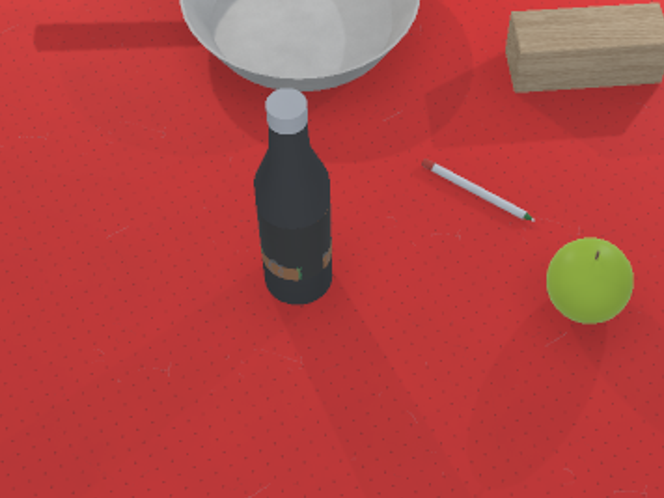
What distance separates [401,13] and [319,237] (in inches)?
13.40

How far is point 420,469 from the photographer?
967 mm

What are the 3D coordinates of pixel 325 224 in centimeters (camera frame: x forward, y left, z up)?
(98.0, 0.5, 2.0)

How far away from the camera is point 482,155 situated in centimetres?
114.5

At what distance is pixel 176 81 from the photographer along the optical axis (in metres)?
1.203

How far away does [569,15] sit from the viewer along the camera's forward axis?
1.168 meters

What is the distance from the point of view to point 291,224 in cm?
95.5

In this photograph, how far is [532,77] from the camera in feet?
3.840

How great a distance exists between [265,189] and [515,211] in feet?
0.893

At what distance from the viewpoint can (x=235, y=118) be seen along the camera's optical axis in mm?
1175

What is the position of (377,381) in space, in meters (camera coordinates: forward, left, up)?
(1.012, -0.038, -0.111)

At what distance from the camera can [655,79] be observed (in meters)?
1.187

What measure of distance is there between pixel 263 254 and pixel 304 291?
51 millimetres

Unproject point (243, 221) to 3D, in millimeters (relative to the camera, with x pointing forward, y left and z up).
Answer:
(1107, 81, 26)

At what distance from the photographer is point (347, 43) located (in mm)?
1223
